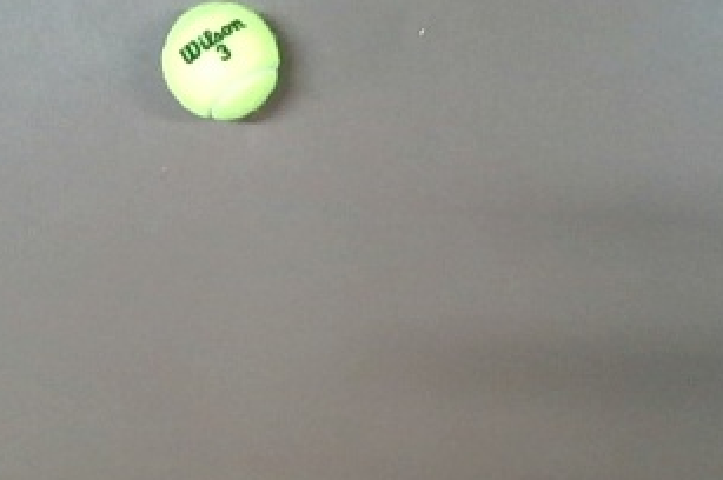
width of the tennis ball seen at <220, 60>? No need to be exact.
About 0.07 metres.
